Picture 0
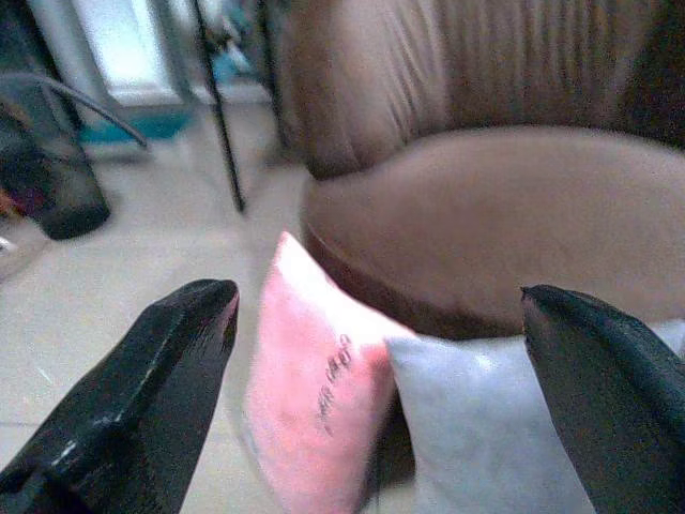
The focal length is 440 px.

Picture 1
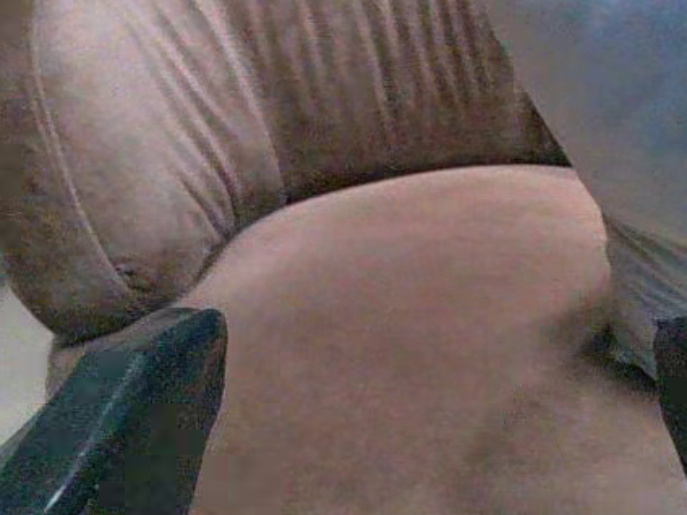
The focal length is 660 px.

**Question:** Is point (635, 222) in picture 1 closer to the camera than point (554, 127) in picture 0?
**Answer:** Yes.

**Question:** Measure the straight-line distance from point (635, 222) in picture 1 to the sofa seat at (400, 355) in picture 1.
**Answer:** Around 8.0 inches.

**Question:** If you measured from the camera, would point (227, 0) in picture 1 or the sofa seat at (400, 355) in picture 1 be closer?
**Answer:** The sofa seat at (400, 355) in picture 1.

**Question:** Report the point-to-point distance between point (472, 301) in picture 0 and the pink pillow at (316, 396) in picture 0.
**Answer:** Around 8.5 inches.

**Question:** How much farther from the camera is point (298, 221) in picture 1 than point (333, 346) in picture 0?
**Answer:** 8.0 inches.

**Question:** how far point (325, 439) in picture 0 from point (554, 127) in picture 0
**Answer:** Around 27.4 inches.

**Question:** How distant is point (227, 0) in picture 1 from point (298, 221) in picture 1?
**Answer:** Around 9.3 inches.

